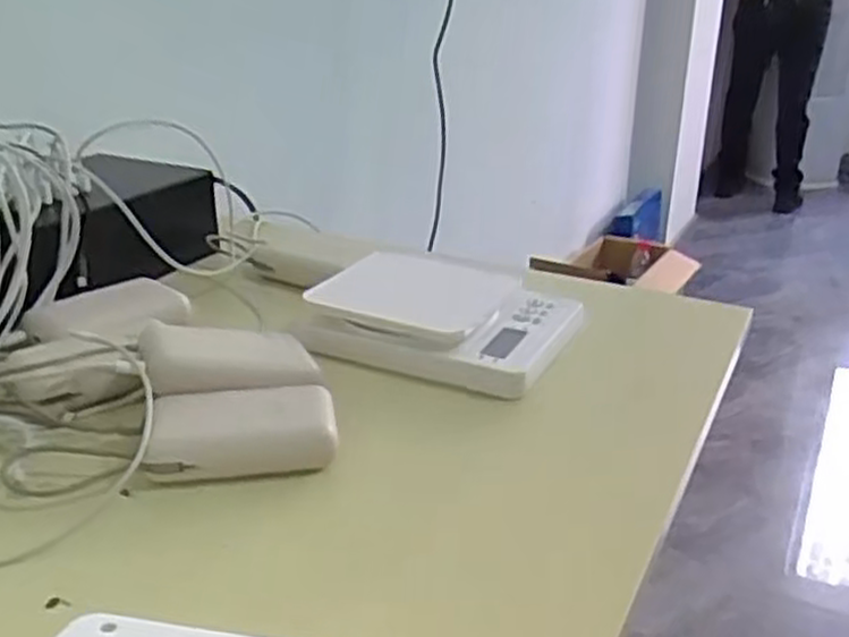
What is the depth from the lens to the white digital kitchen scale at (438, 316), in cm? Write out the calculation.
Opposite edges: (303, 291), (558, 352)
Real size across the view: about 18.9 cm
Size in the image = sqrt((558 - 303)^2 + (352 - 291)^2) = 262 px
Focal length: about 870 px
Distance = focal length * real size / size in the image = 870 * 18.9 / 262 = 62.8 cm
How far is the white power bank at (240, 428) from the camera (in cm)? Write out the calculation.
Opposite edges: (147, 443), (338, 428)
Real size across the view: about 10.8 cm
Size in the image = sqrt((338 - 147)^2 + (443 - 428)^2) = 192 px
Distance = focal length * real size / size in the image = 870 * 10.8 / 192 = 48.9 cm
